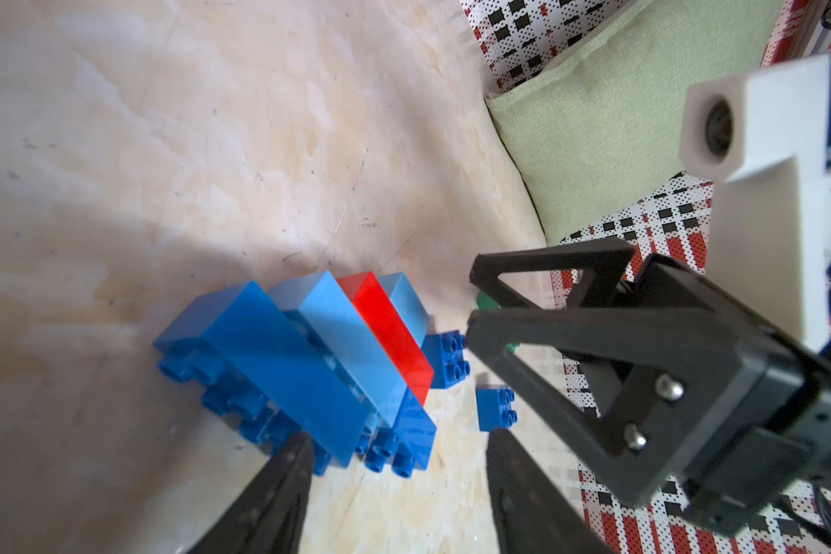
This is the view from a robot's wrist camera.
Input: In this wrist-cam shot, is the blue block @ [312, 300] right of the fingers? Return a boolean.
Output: False
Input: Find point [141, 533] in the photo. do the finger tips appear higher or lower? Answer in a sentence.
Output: In the photo, the finger tips appear higher than point [141, 533].
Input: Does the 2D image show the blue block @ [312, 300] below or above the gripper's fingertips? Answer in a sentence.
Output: The blue block @ [312, 300] appears above the gripper's fingertips in the 2D image.
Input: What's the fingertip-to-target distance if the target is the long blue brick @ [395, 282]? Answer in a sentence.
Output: The Euclidean distance from the gripper fingertips to the long blue brick @ [395, 282] is 7.1 centimetres.
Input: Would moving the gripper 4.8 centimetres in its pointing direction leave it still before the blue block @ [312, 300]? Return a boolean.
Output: False
